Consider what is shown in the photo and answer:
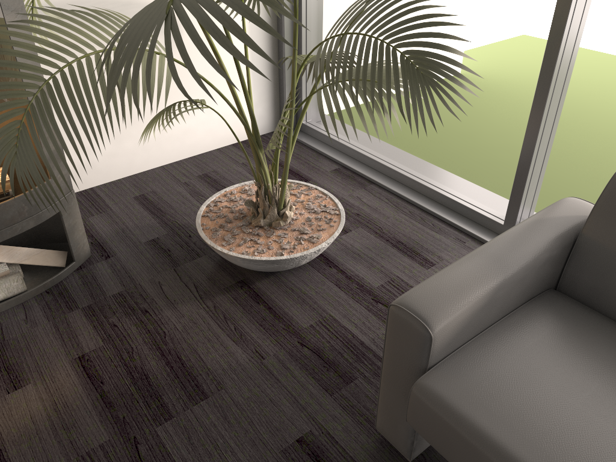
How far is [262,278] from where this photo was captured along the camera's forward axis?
2180 millimetres

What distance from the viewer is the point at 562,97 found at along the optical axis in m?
2.10

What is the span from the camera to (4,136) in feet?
4.70

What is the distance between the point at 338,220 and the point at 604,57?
3.90m

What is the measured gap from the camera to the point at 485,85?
4160 mm

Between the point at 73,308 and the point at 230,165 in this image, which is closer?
the point at 73,308

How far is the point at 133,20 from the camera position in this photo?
4.19 feet

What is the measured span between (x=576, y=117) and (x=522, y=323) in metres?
2.73

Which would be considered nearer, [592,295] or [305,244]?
[592,295]

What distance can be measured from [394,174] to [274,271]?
963mm

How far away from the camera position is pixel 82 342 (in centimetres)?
188

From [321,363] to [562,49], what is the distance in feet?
4.62

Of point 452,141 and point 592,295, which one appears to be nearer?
point 592,295

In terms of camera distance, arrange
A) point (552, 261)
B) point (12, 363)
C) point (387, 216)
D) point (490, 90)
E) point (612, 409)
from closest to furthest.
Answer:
1. point (612, 409)
2. point (552, 261)
3. point (12, 363)
4. point (387, 216)
5. point (490, 90)

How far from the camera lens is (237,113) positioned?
1920 mm

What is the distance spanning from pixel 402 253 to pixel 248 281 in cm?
68

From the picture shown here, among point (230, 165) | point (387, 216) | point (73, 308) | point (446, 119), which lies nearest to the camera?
point (73, 308)

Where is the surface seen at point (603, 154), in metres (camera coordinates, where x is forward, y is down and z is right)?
(3.15, -0.33, 1.74)

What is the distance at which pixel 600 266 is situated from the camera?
147 centimetres

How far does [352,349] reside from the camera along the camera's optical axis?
1.85 m

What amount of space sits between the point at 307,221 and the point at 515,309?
97cm

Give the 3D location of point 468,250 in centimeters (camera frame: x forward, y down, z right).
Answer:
(234, 18, 70)

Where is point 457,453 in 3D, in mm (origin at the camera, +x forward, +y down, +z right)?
(1161, 529, 326)
